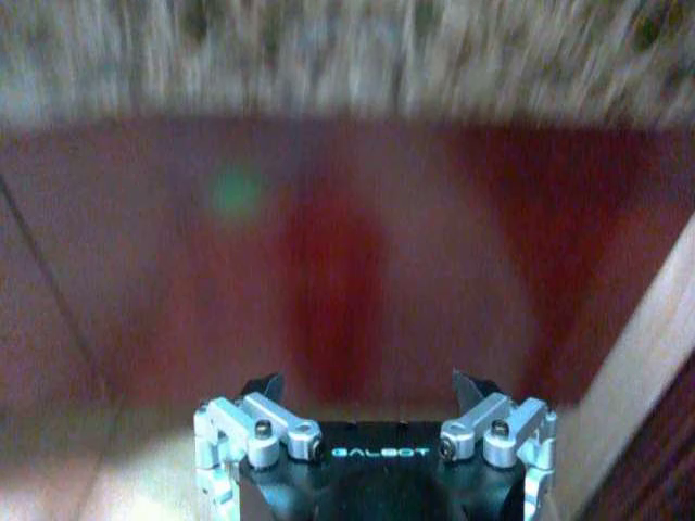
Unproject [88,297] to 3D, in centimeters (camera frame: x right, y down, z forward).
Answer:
(-34.0, 2.8, 45.6)

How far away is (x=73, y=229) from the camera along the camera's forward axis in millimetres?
410

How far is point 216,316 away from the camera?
0.500m

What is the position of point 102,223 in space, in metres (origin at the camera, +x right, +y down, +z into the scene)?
(-0.289, -0.040, 0.409)

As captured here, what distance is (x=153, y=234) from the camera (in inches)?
16.41

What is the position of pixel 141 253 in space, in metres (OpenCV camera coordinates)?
(-0.253, -0.014, 0.427)

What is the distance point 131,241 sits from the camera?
0.420 m

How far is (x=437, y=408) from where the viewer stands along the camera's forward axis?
1.917 ft

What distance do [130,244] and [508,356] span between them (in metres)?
0.531

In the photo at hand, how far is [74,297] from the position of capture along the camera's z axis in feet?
1.491

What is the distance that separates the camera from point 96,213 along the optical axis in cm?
40.6

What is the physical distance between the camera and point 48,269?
43.4cm

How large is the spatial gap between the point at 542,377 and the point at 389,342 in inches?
9.71

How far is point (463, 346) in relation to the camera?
52.4 cm
